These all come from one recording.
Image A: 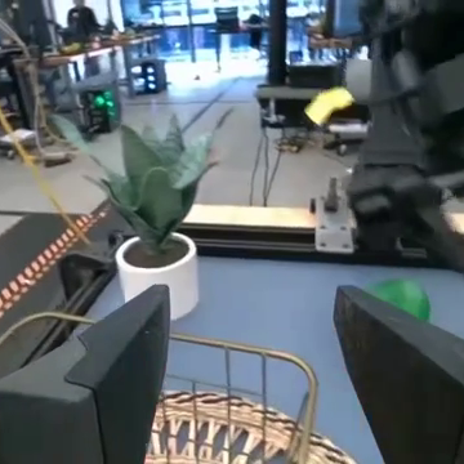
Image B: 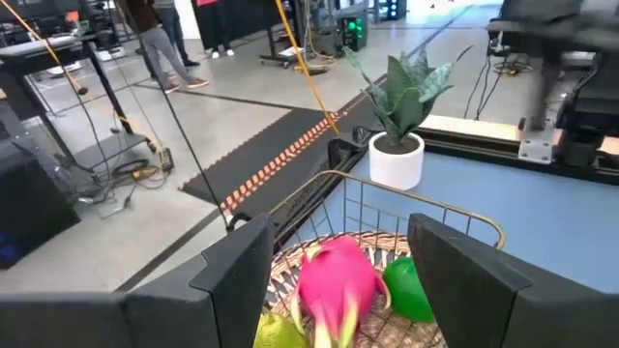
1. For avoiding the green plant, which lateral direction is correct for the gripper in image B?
Left.
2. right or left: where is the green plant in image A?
Left.
